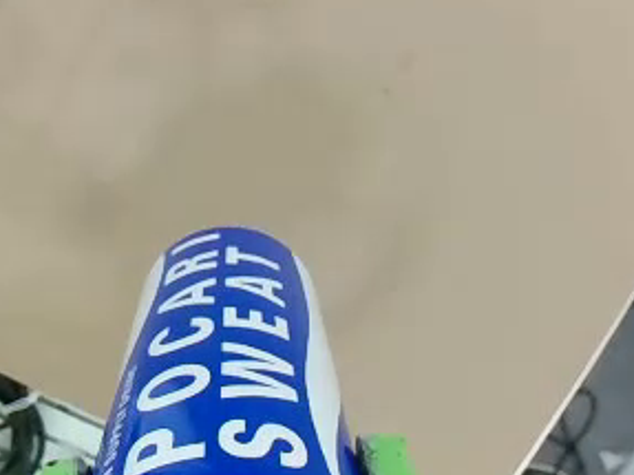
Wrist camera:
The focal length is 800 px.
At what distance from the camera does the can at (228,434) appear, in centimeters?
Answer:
11.6
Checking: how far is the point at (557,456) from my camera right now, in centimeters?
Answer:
164.5
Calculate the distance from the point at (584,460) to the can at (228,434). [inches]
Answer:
68.4
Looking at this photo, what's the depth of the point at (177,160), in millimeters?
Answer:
458
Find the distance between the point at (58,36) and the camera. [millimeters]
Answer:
429
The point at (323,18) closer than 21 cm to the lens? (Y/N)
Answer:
N
